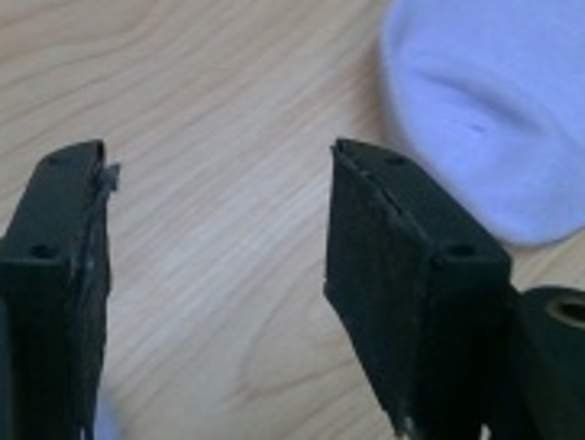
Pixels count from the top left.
how far is it the surface at (244, 363) to the surface at (460, 383)
8.6 centimetres
How much distance separates the camera from the surface at (231, 283)?
16.8 centimetres
Along the camera's depth axis, how much farther is the surface at (473, 208) than the surface at (244, 363)?
2.5 centimetres
